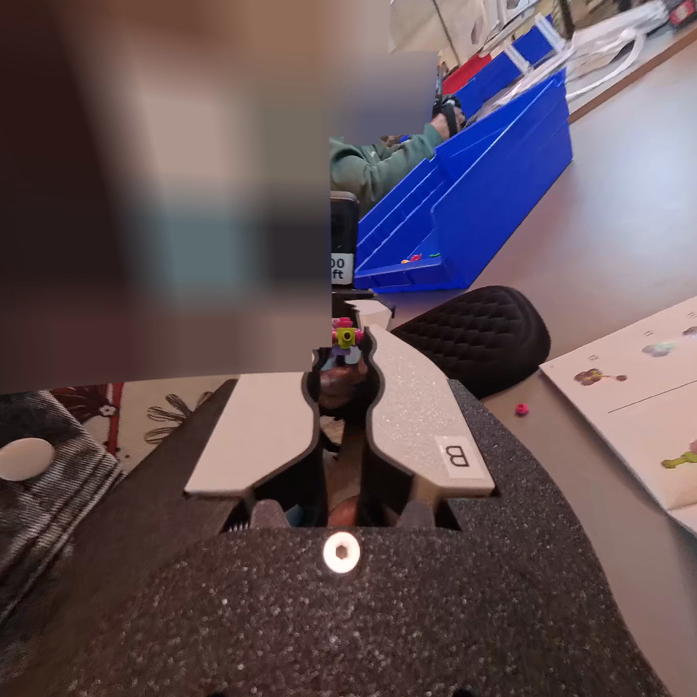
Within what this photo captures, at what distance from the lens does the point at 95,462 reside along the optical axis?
0.16 m

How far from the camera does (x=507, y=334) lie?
0.732ft

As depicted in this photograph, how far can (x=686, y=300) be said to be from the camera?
180 millimetres

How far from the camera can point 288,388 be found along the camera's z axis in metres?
0.09

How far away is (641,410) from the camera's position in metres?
0.15

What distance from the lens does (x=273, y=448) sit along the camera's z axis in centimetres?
7.2

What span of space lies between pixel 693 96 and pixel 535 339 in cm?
39.0

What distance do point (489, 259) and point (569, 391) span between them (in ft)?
0.71

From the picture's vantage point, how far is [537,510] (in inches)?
2.38

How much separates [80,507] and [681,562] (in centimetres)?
26.3

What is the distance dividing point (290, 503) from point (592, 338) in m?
0.22

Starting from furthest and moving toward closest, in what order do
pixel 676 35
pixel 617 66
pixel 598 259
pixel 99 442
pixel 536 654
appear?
pixel 617 66 > pixel 676 35 > pixel 598 259 > pixel 99 442 > pixel 536 654

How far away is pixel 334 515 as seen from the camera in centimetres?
21.6

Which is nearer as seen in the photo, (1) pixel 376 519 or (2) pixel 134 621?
(2) pixel 134 621

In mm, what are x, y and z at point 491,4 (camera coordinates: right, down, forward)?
(410, -988, 849)

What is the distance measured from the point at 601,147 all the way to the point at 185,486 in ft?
1.81

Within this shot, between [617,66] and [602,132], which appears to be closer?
[602,132]

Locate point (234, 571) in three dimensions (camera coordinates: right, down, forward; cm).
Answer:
(-1.8, 3.6, 4.7)

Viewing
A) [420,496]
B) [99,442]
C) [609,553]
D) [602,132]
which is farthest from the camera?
[602,132]

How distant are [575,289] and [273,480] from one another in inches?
10.90

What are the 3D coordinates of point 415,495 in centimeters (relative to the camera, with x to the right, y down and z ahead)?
(1.5, 3.3, 6.6)

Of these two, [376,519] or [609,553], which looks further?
[376,519]

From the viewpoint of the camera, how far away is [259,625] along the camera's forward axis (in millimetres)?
42
